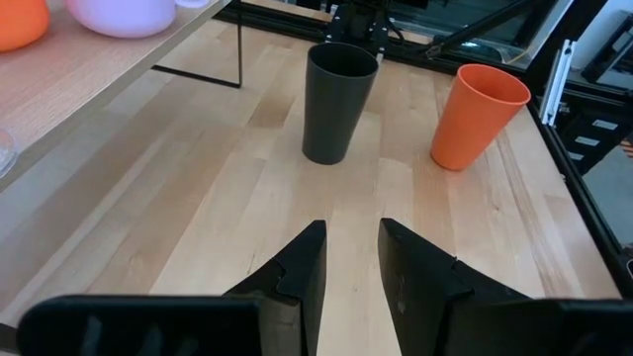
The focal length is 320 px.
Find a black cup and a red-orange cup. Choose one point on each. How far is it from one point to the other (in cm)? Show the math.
Black cup: pixel (332, 87), depth ≈ 32.8 cm
Red-orange cup: pixel (491, 105), depth ≈ 35.2 cm
Offset across the image ≈ 17.7 cm
Depth offset = 35.2 - 32.8 = 2.4 cm
Total distance = sqrt(offset across the image^2 + depth offset^2) = sqrt(17.7^2 + 2.4^2) = 17.9 cm
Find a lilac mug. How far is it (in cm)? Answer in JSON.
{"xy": [126, 19], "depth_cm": 24.8}
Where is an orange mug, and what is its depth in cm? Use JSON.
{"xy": [27, 23], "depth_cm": 22.1}
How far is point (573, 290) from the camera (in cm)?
34.6
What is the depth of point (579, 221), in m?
0.42
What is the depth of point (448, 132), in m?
0.41
